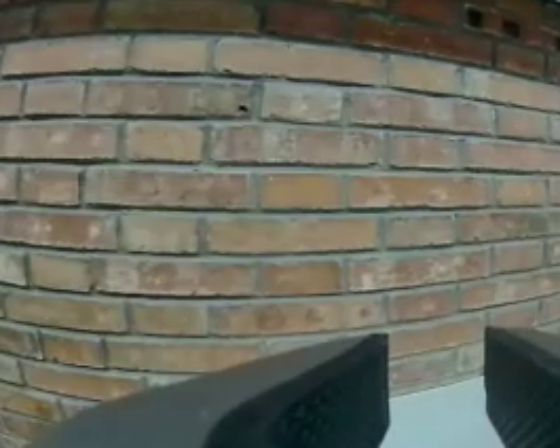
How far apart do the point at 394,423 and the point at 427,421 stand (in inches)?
1.95

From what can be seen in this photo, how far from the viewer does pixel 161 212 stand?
45.4 centimetres

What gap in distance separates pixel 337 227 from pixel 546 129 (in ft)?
1.311

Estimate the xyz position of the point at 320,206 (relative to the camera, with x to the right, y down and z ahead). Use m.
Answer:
(0.052, -0.024, 0.438)

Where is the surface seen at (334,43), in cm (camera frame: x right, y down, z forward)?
(5.9, -24.7, 40.2)

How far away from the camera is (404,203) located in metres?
0.429

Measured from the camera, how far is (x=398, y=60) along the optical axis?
1.306 ft

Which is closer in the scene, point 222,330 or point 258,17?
point 258,17

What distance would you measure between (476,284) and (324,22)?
0.465m

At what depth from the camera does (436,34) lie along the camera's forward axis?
0.385 metres

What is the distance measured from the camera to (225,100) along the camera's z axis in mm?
426

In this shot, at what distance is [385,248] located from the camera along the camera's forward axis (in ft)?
1.449

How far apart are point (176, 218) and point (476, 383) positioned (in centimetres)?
52.7

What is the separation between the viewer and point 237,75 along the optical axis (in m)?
0.419

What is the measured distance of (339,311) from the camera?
1.507ft

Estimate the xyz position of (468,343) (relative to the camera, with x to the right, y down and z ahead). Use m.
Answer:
(0.290, 0.213, 0.458)

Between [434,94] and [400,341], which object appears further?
[400,341]

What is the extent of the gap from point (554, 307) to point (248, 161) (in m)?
0.589

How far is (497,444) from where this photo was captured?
321 mm

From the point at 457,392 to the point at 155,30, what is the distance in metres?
0.700
